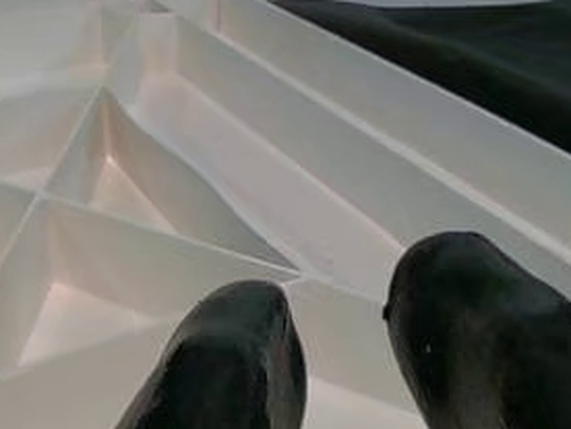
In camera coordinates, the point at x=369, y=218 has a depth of 31 centimetres.
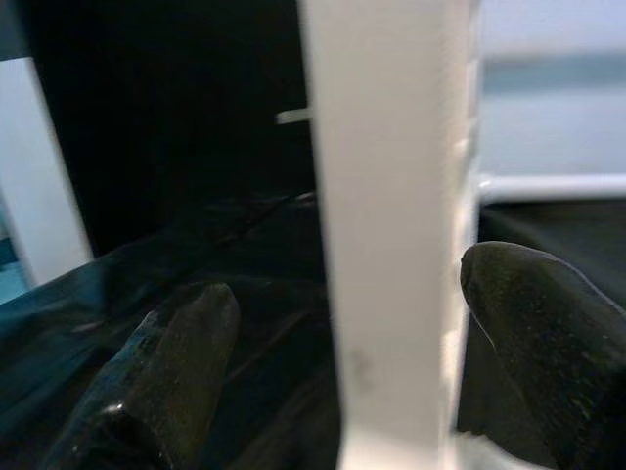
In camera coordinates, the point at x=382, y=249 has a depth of 13 centimetres.
